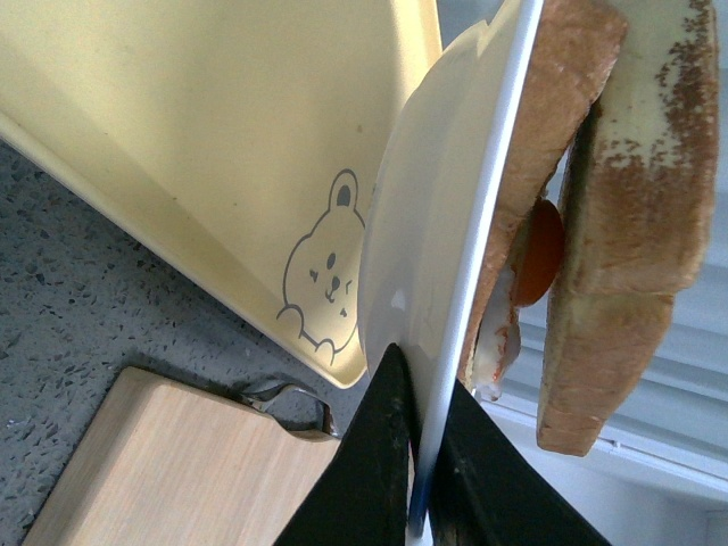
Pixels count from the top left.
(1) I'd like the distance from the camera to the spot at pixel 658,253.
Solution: 0.091 meters
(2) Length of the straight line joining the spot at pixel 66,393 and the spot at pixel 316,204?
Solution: 0.125 meters
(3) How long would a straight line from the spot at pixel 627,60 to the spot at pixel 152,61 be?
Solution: 0.116 meters
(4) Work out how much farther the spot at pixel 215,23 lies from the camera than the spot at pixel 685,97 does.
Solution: 0.052 meters
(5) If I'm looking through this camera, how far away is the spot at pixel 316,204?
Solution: 0.211 meters
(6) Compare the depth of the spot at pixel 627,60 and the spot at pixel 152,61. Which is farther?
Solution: the spot at pixel 152,61
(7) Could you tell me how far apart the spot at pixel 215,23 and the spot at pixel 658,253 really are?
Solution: 0.138 meters
